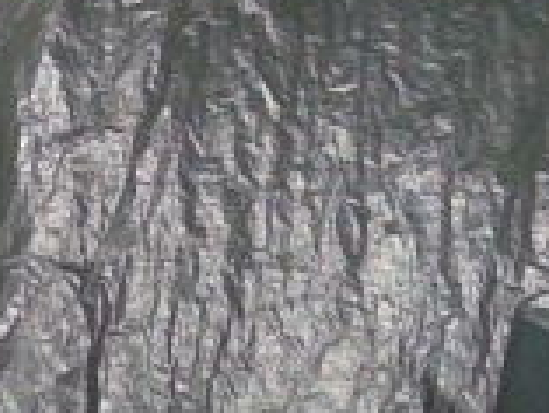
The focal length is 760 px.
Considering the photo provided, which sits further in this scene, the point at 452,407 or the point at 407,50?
the point at 407,50

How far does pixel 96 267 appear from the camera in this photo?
0.425 ft

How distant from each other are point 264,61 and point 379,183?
0.035 m

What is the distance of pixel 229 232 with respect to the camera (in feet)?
0.454

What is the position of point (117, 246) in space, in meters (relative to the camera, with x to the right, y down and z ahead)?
(-0.028, 0.007, 0.133)

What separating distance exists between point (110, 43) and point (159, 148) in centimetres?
2.8

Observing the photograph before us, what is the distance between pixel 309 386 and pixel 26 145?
68 mm

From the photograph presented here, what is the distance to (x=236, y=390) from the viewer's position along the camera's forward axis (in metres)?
0.122

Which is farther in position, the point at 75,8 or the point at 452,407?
the point at 75,8

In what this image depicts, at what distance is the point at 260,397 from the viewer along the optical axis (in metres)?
0.123

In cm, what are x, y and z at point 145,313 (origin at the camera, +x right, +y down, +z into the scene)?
(-2.2, 1.8, 12.7)

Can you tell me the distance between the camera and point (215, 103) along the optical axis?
0.505 ft

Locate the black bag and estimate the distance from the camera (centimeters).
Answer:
[208, 215], 14.0 centimeters

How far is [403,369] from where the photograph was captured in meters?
0.131

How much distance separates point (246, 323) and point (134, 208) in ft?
0.097

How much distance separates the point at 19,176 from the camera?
0.137m

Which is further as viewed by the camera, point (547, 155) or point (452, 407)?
point (547, 155)

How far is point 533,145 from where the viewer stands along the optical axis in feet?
0.532
